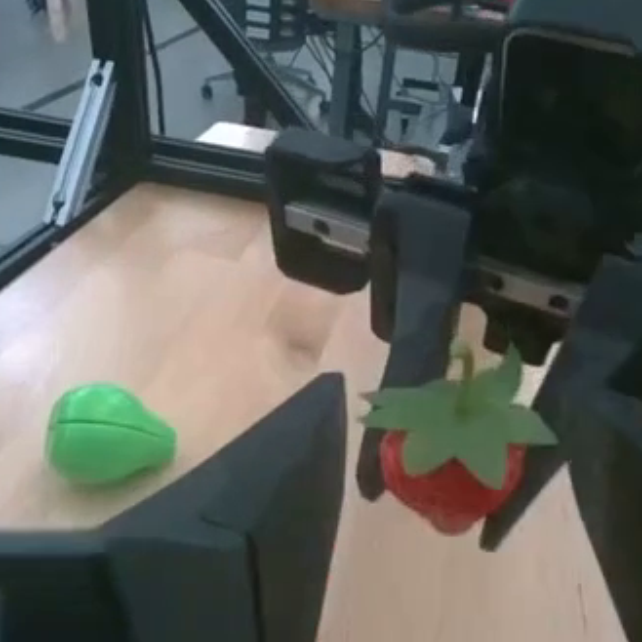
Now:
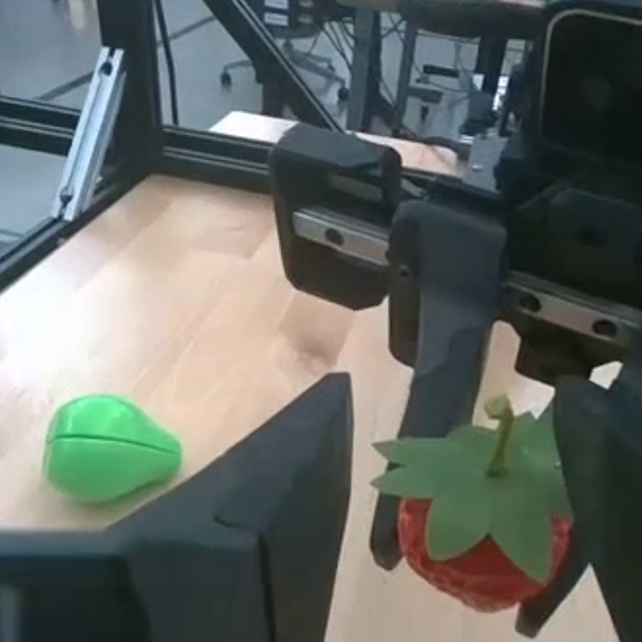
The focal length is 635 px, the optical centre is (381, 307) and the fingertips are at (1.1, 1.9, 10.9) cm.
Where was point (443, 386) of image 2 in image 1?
[417, 348]
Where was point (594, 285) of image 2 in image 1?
[548, 266]
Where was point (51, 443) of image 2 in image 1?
[53, 429]
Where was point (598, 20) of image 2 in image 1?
[543, 39]
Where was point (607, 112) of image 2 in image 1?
[556, 116]
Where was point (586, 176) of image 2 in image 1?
[540, 171]
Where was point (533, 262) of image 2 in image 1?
[497, 248]
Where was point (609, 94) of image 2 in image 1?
[557, 102]
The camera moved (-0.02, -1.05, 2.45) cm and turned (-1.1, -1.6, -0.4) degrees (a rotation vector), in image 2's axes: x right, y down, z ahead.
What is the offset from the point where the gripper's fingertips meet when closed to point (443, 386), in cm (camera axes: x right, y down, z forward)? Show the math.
In image 1: (417, 348)
Lens distortion: small
Corrected for the turn = (417, 348) rotated by (1.1, 1.6, 0.4) degrees = (435, 336)
Disparity in y = 336 − 386 = -50 px
Pixels from centre = 336 − 307 = 29 px
Depth = (focal length × move down − pixels from centre × move ahead) ÷ disparity = (635 × (-1.05) − 29 × 2.45) ÷ (-50) = (-666.75 − 71.05) ÷ (-50) = -737.8 ÷ (-50) = 14.8 cm
Right of the camera = (x − centre x) × depth ÷ focal length = (443 − 381) × 14.8 ÷ 635 = 1.4 cm
Down from the camera = (y − centre y) × depth ÷ focal length = (386 − 307) × 14.8 ÷ 635 = 1.8 cm
Offset = (right, down, depth) − fingertips = (1.4, 1.8, 14.8) − (1.1, 1.9, 10.9) = (0.3, -0.1, 3.9) cm
Is that point where the fingertips would close? no
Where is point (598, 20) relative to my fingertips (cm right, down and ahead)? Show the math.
In image 1: (543, 39)
Lens distortion: small
Corrected for the turn = (543, 39) rotated by (1.1, 1.6, 0.4) degrees = (565, 24)
Disparity in x = 565 − 598 = -33 px
Pixels from centre = 565 − 381 = 184 px
Depth = (focal length × move right − pixels from centre × move ahead) ÷ disparity = (635 × (-0.02) − 184 × 2.45) ÷ (-33) = (-12.7 − 450.8) ÷ (-33) = -463.5 ÷ (-33) = 14.0 cm
Right of the camera = (x − centre x) × depth ÷ focal length = (598 − 381) × 14.0 ÷ 635 = 4.8 cm
Down from the camera = (y − centre y) × depth ÷ focal length = (20 − 307) × 14.0 ÷ 635 = -6.3 cm
Offset = (right, down, depth) − fingertips = (4.8, -6.3, 14.0) − (1.1, 1.9, 10.9) = (3.7, -8.2, 3.1) cm
Is that point where the fingertips would close? no
